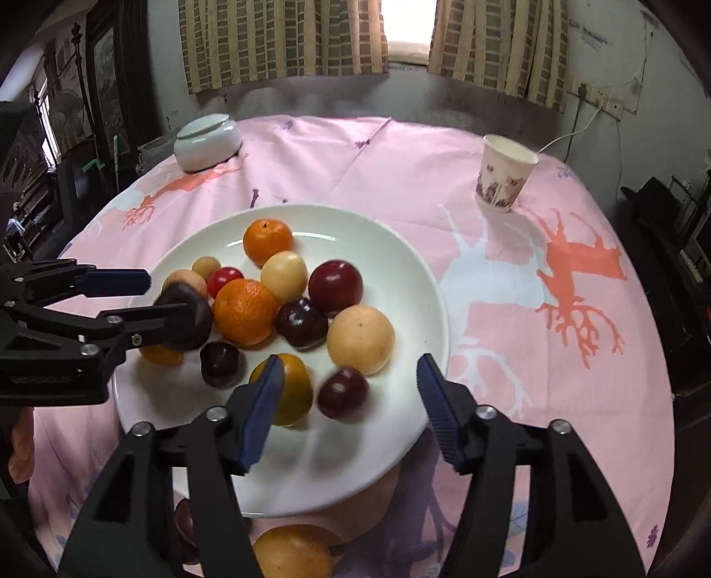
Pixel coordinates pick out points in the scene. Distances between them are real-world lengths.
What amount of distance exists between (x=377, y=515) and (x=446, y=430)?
3.68 inches

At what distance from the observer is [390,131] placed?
45.5 cm

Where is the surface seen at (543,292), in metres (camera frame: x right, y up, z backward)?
(0.177, -0.001, -0.208)

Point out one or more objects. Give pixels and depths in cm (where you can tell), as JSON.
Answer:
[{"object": "passion fruit", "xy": [201, 315], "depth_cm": 15.9}, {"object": "white plate", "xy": [400, 249], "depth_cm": 21.3}, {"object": "blurred dark red plum", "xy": [342, 394], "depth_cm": 13.7}, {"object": "yellow fruit", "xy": [291, 551]}]

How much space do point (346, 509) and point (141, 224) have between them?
43.6cm

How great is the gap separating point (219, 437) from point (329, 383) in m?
0.08

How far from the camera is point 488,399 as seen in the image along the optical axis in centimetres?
15.9

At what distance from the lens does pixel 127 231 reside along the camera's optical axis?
12.05 inches

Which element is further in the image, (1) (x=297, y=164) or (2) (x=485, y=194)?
(1) (x=297, y=164)

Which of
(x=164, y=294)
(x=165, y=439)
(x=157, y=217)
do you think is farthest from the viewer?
(x=157, y=217)

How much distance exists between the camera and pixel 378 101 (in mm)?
843

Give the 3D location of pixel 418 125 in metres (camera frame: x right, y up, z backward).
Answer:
(0.142, 0.349, -0.491)

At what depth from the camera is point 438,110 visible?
802mm

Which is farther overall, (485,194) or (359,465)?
(485,194)

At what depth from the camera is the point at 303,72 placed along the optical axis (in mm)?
680

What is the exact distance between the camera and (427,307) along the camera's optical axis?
181 mm

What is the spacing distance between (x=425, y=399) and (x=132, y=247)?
0.39m

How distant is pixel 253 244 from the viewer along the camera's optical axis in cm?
21.9
